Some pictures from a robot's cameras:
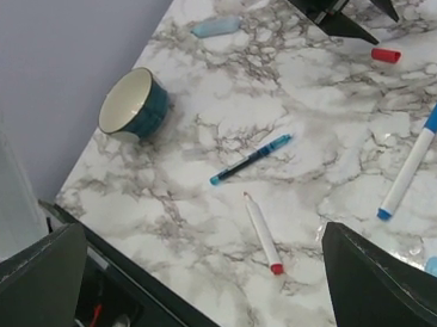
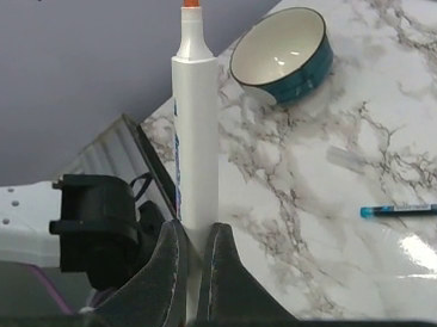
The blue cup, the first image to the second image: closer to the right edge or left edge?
right edge
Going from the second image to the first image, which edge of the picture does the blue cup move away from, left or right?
right
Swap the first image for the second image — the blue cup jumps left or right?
right
